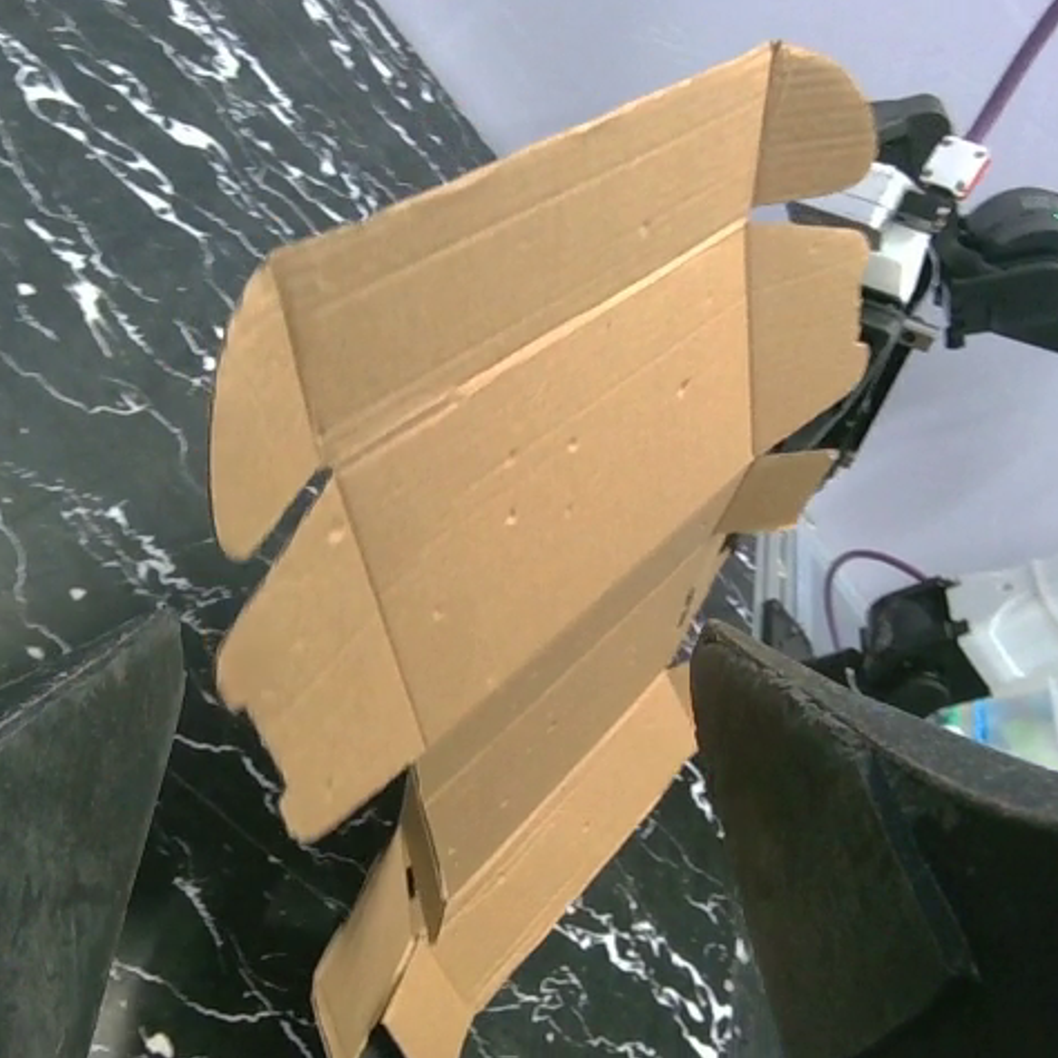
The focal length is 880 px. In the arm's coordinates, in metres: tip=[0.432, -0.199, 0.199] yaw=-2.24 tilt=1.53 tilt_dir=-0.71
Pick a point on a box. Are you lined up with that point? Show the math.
Box: pixel (539, 373)
Spot straight below the gripper: (282, 713)
Gap right in the image ≈ 0.032 m
Gap up in the image ≈ 0.087 m
Image right, in the arm's axes = (cos(yaw), sin(yaw)) = (cos(-2.24), sin(-2.24)) = (-0.620, -0.784)
Image up, in the arm's axes = (-sin(yaw), cos(yaw)) = (0.784, -0.620)
Move = gap right · image right + gap up · image up = 0.032 · (-0.620, -0.784) + 0.087 · (0.784, -0.620) = (0.048, -0.079) m
New position = tip + move = (0.432, -0.199) + (0.048, -0.079) = (0.480, -0.278) m
Length of the move = √(0.048² + (-0.079)²) = 0.092 m
Lined up (within 0.02 m)? 0.092 ≥ 0.02, so no
